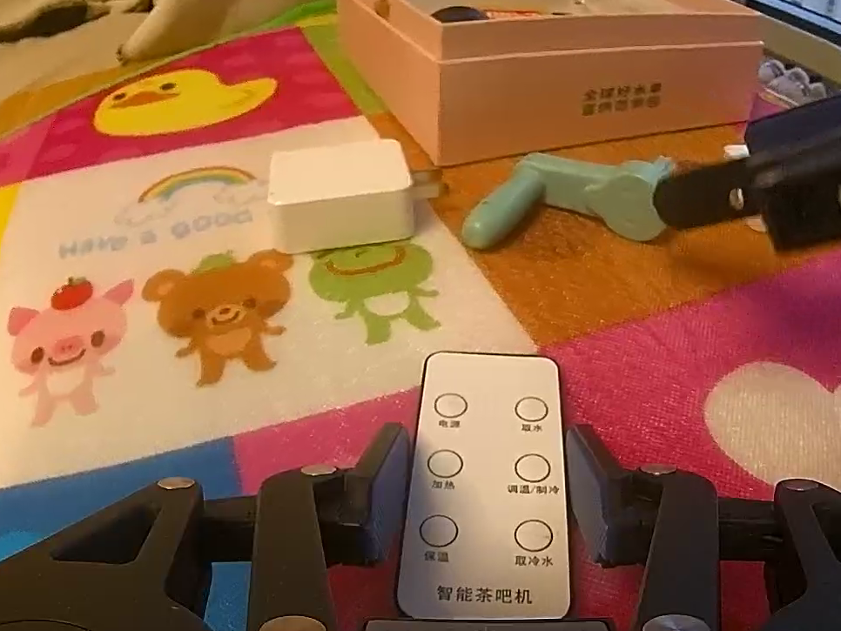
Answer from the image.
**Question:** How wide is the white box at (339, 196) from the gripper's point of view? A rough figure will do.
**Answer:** About 5 centimeters

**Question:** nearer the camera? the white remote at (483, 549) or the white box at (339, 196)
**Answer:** The white remote

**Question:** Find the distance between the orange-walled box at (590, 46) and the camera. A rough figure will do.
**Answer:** About 29 centimeters

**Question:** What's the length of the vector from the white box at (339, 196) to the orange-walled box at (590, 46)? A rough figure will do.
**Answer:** About 14 centimeters

